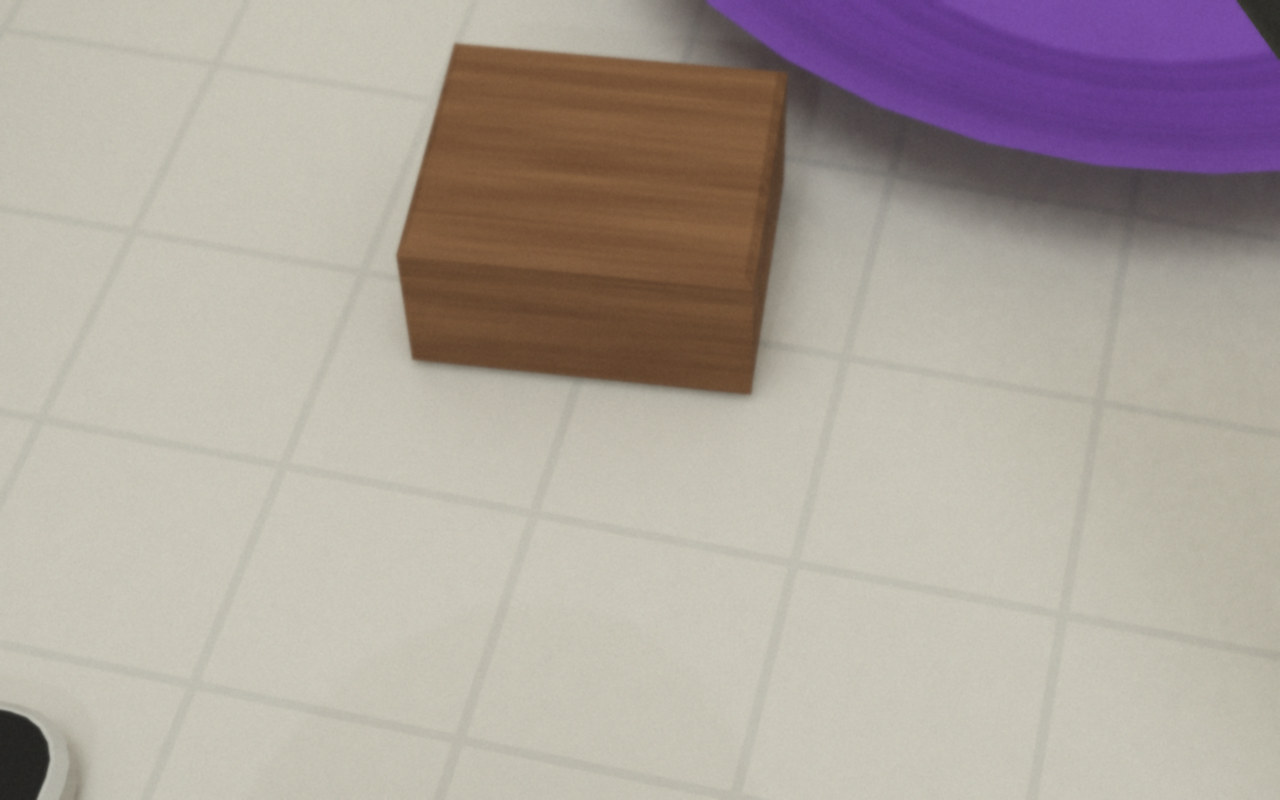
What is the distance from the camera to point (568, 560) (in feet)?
1.093

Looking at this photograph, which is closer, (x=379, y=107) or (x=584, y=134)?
(x=584, y=134)

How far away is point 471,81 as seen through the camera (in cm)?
35.3

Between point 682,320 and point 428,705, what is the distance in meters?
0.062

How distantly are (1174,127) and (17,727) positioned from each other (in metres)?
0.180

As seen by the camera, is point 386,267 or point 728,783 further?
point 386,267

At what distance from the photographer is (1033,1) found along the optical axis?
1.282ft

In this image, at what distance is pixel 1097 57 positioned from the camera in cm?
38.2

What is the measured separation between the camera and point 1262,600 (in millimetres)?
327

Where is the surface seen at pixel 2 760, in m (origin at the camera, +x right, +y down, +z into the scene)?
(-0.079, 0.045, 0.307)

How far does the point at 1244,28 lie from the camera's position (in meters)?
0.386

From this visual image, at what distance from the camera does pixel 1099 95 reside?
0.368 metres

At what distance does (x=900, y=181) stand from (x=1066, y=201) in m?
0.025

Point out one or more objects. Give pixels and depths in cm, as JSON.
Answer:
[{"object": "block", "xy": [596, 218], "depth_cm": 33.7}]

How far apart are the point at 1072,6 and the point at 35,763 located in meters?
0.196

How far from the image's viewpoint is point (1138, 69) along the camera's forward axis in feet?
1.242

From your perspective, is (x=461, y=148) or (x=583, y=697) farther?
(x=461, y=148)

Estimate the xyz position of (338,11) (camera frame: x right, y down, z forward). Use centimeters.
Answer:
(-4.8, -6.2, 39.9)
